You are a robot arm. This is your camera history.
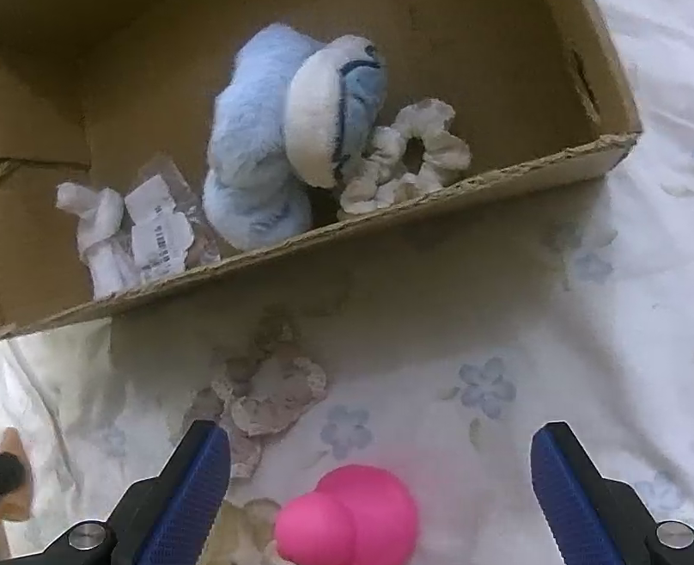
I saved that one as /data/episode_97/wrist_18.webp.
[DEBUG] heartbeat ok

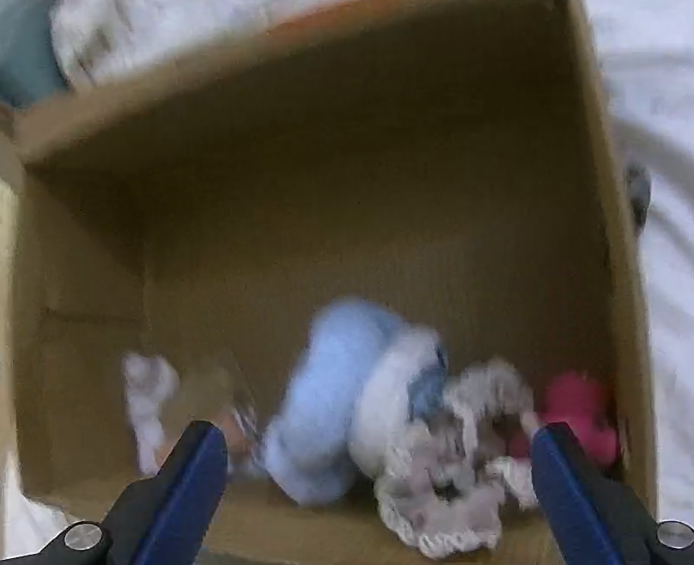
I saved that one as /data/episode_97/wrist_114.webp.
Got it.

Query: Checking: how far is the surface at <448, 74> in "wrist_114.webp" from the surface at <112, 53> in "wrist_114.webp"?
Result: 24 inches.
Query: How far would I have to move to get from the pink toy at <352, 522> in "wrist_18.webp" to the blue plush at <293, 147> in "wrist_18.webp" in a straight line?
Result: 5 inches.
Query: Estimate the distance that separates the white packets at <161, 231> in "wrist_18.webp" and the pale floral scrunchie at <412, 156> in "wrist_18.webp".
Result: 5 inches.
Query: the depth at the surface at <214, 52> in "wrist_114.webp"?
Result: 8 inches.
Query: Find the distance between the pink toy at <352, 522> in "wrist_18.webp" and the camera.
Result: 7 inches.
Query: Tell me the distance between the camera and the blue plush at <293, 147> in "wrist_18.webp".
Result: 7 inches.
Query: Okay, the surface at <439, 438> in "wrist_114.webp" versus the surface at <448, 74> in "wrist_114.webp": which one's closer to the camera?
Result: The surface at <439, 438> in "wrist_114.webp".
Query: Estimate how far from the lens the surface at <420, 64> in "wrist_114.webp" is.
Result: 8 inches.
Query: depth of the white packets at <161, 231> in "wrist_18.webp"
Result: 11 inches.
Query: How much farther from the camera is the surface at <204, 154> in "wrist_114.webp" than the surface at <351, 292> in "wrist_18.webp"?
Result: 2 inches.
